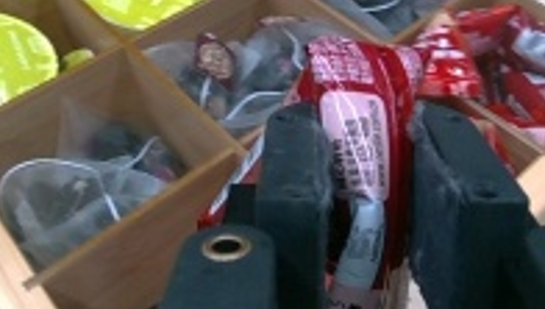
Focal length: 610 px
**Question:** The surface at [115, 151] and the red sachet at [354, 104]: distance? Tell me briefly.
**Answer:** Just about 15.6 cm.

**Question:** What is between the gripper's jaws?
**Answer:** A red packet

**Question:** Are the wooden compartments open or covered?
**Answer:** The wooden compartments are open at the top.

**Question:** How far is the surface at [98, 140] from where the picture was taken? Tell me briefly.
**Answer:** Estimated at 23.1 cm.

**Question:** Which has the larger depth value, the surface at [115, 151] or the surface at [373, 68]? Tell me briefly.
**Answer:** Farther: the surface at [115, 151]

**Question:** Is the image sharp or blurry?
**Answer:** Blurry

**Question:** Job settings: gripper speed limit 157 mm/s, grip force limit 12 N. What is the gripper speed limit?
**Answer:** The gripper speed limit is 157 mm/s.

**Question:** Which is the more distant of the surface at [209, 37] and the red sachet at [354, 104]? Answer in a sentence.
**Answer:** The surface at [209, 37] is farther.

